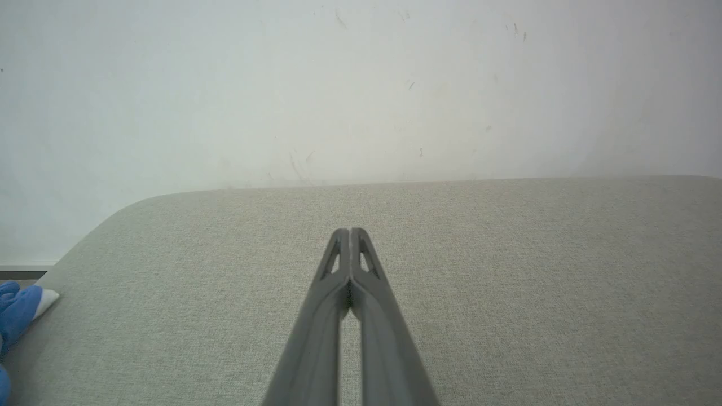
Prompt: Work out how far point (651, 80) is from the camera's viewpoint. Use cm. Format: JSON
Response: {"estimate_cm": 48.2}

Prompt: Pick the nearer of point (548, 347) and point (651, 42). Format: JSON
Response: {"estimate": "point (548, 347)"}

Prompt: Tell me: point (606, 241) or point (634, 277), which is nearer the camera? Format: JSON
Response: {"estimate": "point (634, 277)"}

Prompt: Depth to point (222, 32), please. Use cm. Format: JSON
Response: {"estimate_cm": 44.0}

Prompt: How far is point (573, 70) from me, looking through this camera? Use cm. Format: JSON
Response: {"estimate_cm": 47.4}

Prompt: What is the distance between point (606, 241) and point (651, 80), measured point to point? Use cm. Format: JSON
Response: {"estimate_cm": 43.4}

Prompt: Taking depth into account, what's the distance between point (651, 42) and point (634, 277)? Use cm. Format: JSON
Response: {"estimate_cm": 47.1}

